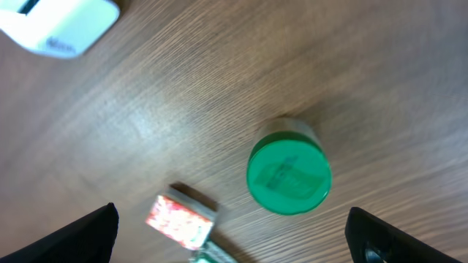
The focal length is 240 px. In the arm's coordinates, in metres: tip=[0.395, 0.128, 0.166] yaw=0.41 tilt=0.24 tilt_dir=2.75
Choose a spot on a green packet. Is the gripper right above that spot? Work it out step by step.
Green packet: at (208, 250)
Where the gripper would land: (260, 121)
Error right in the picture ~ -0.059 m
Error up in the picture ~ -0.170 m
Picture right, in the arm's axes = (cos(yaw), sin(yaw)) = (cos(0.41), sin(0.41)) = (0.917, 0.399)
Picture up, in the arm's axes = (-sin(yaw), cos(yaw)) = (-0.399, 0.917)
Move = error right * picture right + error up * picture up = -0.059 * (0.917, 0.399) + (-0.170) * (-0.399, 0.917) = (0.014, -0.179) m
New position = tip + move = (0.395, 0.128) + (0.014, -0.179) = (0.409, -0.051) m
Length of the move = sqrt(0.014**2 + (-0.179)**2) = 0.180 m
Lined up (within 0.02 m)? 0.180 >= 0.02, so no
